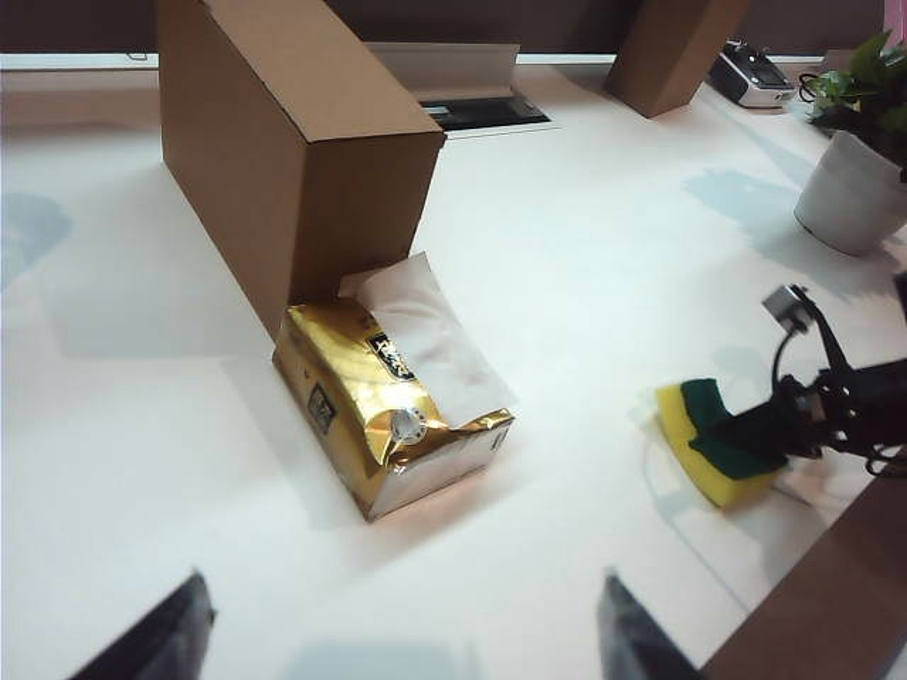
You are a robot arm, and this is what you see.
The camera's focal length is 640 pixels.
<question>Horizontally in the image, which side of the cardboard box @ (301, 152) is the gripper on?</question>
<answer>right</answer>
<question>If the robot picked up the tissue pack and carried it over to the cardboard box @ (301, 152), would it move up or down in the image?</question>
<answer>up</answer>
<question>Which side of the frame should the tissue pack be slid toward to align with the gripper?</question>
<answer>right</answer>
